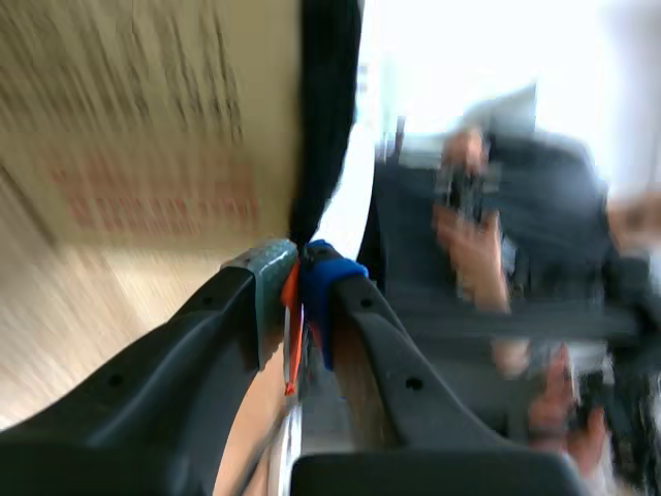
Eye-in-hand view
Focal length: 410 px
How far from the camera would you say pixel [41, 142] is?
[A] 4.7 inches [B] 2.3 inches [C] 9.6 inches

A

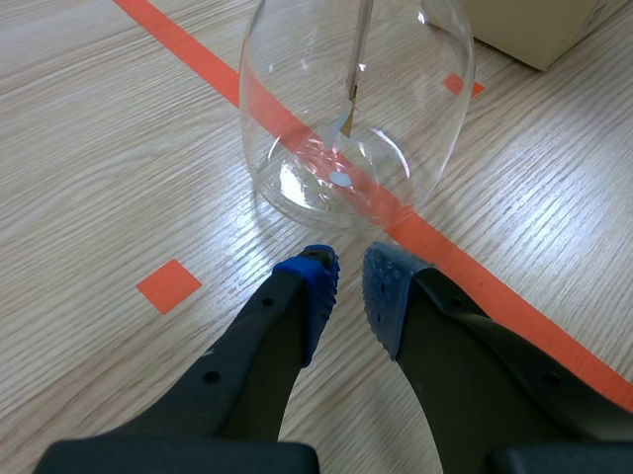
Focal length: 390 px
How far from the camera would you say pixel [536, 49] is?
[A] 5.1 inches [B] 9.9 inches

B

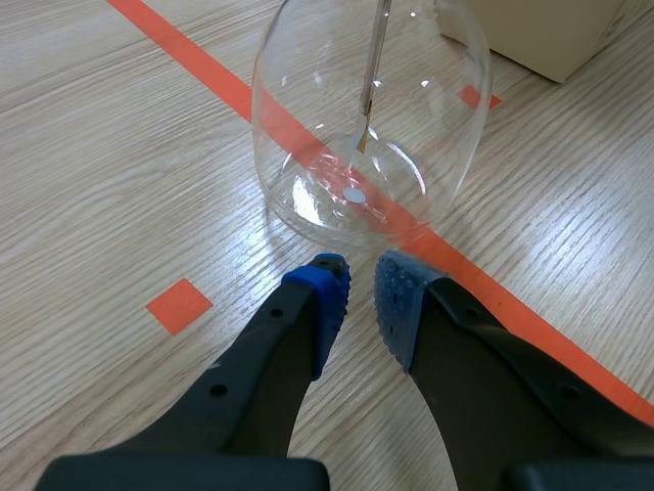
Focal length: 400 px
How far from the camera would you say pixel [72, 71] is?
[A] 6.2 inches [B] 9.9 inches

B

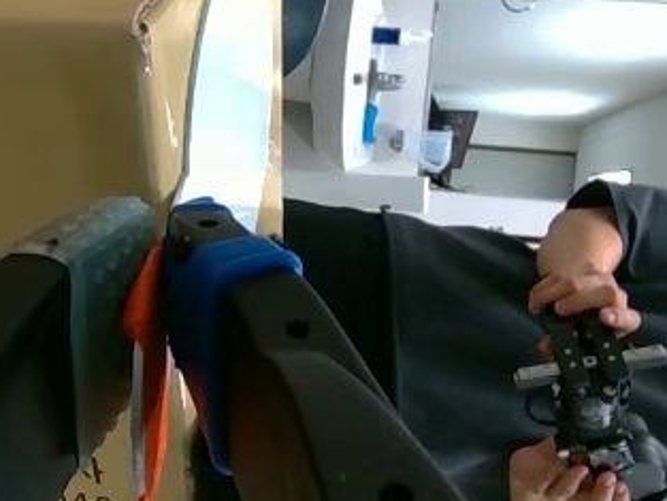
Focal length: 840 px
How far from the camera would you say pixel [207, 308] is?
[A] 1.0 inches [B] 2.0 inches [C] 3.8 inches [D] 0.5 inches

C

